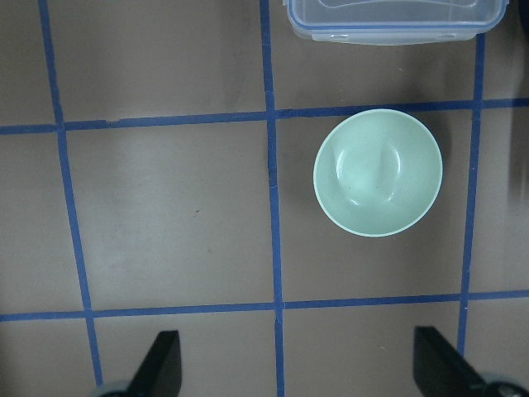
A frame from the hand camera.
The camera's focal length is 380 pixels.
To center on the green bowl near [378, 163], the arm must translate right.
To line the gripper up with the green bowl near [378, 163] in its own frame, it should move 12cm to the right and 7cm up.
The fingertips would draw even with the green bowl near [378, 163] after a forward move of 30cm.
